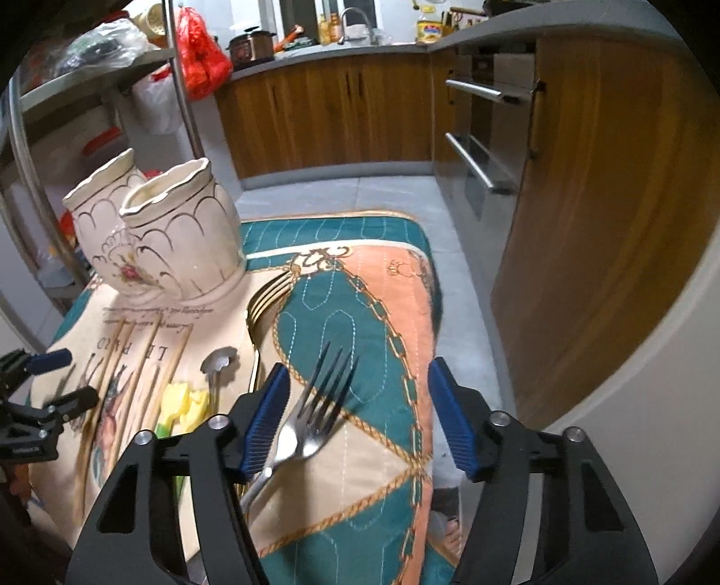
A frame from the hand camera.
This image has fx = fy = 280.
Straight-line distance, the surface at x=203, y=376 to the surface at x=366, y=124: 1479 millimeters.
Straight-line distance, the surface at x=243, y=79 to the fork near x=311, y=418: 1651 millimeters.
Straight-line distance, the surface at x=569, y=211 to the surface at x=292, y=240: 367 millimeters.
